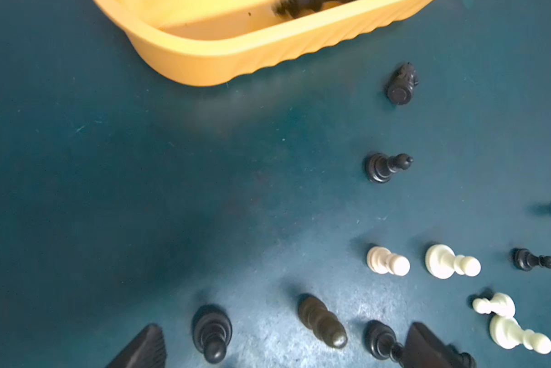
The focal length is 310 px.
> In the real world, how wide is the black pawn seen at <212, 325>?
0.020m
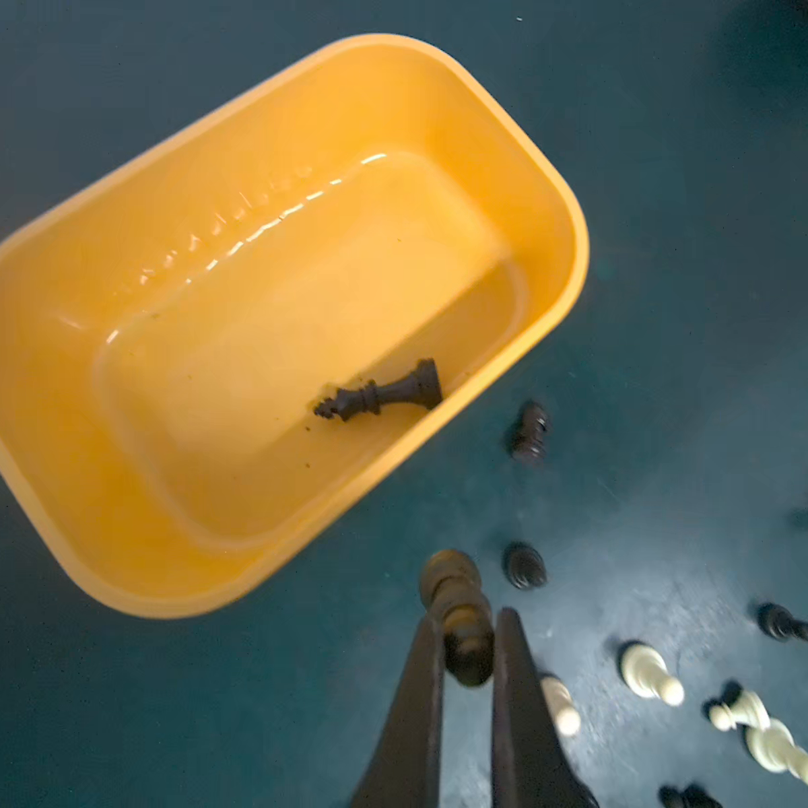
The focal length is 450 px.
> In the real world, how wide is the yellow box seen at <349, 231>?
0.161m
